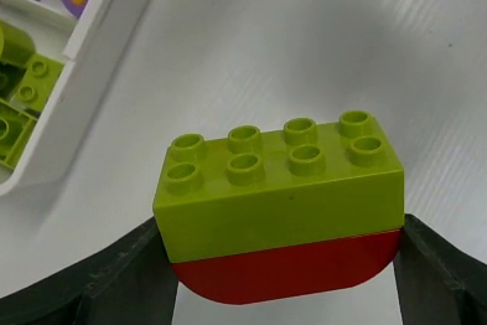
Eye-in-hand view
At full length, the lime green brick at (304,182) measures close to 6.3 centimetres.
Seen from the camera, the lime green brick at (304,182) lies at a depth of 12.2 centimetres.
